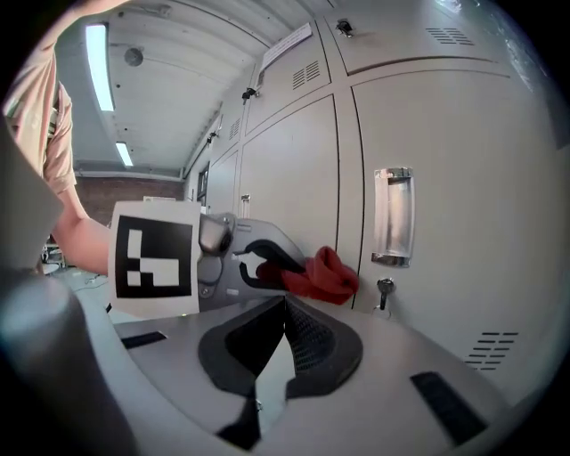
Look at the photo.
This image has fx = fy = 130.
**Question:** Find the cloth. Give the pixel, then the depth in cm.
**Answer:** x=323, y=274, 14 cm

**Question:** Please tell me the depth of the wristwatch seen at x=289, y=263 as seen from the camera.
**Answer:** I can't answer that: there isn't a wristwatch in the photo.

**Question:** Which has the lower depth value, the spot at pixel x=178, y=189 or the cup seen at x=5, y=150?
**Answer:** I can't tell, because I don't see any cup.

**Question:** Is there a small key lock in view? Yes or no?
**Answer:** yes

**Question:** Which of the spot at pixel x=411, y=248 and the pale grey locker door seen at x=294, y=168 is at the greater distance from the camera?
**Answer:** the pale grey locker door seen at x=294, y=168

